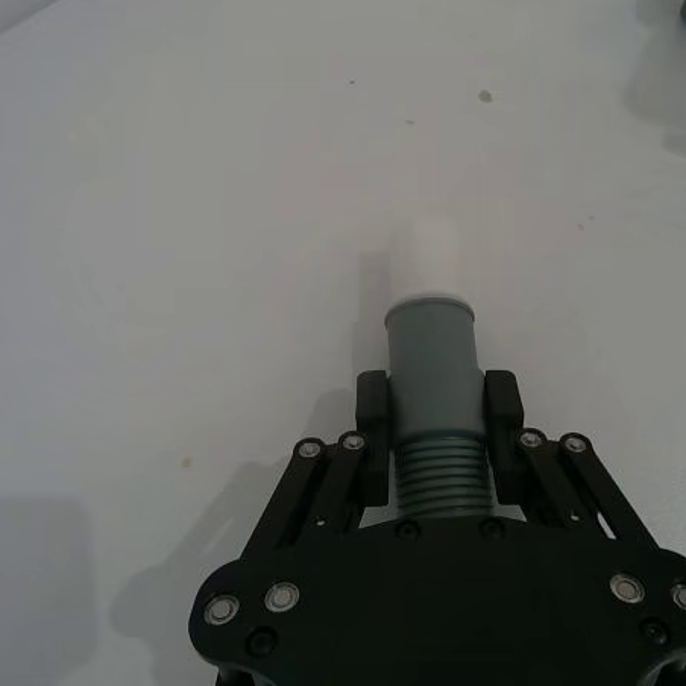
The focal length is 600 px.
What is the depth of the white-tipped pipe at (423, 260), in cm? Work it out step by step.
Physical size ≈ 2.0 cm
Edges: (390, 263), (457, 258)
Size in the image = √((457 − 390)² + (263 − 258)²) = 67 px
Depth = focal length × physical size / size in the image = 600 × 2.0 / 67 = 17.9 cm
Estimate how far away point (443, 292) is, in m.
0.17
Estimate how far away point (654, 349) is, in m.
0.18
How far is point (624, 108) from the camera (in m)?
0.23
